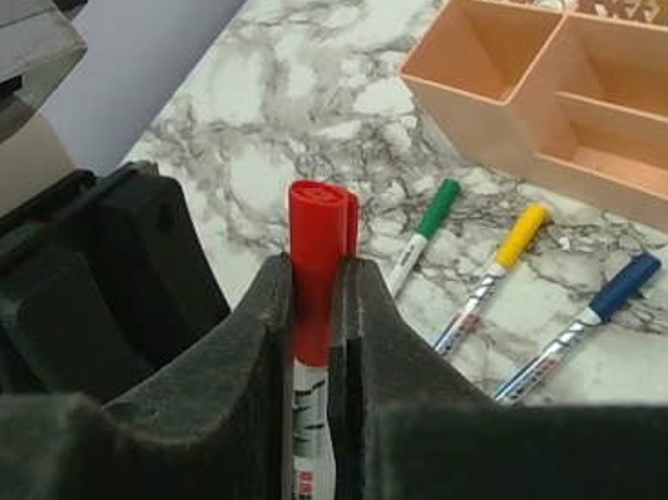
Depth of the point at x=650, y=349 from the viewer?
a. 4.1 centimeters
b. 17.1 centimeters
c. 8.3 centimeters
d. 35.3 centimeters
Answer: d
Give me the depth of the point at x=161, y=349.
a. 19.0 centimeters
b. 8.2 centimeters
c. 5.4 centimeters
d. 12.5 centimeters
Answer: a
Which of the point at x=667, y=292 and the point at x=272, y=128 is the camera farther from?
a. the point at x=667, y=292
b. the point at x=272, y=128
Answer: b
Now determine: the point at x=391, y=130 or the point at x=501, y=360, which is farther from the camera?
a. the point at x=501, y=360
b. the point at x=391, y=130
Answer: b
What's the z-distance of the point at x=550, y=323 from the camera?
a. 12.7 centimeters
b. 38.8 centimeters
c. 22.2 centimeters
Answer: b
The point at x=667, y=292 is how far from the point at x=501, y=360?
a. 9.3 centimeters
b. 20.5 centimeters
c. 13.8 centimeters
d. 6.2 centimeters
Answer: a
